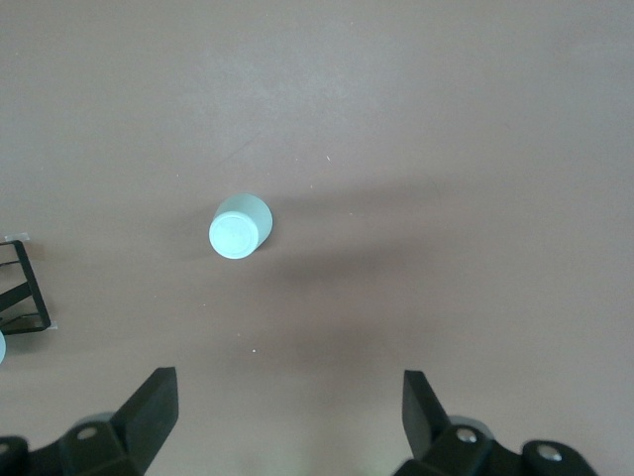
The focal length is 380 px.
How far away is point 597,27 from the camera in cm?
46.3

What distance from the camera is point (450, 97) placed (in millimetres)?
481

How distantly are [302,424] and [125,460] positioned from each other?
558mm

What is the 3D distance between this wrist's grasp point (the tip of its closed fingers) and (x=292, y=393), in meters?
0.457

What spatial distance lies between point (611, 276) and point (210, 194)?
1.892 feet

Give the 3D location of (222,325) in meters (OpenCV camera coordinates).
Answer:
(-0.140, 0.125, 0.554)

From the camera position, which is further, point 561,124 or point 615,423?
point 615,423

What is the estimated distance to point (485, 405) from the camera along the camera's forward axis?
0.597 meters

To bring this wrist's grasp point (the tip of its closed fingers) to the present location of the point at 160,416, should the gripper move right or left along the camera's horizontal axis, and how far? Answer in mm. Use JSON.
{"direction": "left", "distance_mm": 45}

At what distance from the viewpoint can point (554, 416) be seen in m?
0.605

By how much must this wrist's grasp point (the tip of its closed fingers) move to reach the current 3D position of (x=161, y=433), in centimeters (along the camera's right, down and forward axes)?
(-4.5, 0.9, -3.0)

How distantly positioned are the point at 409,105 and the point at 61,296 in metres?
0.542

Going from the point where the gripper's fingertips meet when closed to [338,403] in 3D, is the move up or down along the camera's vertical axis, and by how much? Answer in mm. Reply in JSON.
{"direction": "down", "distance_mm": 193}

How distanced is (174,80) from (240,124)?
3.69 inches

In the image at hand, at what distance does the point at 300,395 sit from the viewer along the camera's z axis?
0.587 metres

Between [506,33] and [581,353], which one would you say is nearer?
[506,33]

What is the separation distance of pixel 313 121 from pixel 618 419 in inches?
26.22

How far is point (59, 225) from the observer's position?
1.679 ft

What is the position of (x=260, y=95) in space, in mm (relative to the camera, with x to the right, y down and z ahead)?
(-74, -179, 476)

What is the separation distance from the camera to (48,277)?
1.740ft

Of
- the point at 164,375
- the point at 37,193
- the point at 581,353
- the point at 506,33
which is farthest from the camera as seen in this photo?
the point at 581,353

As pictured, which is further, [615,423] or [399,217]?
[615,423]

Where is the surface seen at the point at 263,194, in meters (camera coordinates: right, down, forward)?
(-0.075, -0.059, 0.508)

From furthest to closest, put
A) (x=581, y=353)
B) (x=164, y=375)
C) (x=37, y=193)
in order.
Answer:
1. (x=581, y=353)
2. (x=37, y=193)
3. (x=164, y=375)

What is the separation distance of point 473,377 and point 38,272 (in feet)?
2.135

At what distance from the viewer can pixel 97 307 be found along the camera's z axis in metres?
0.543

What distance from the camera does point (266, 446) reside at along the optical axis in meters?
0.611
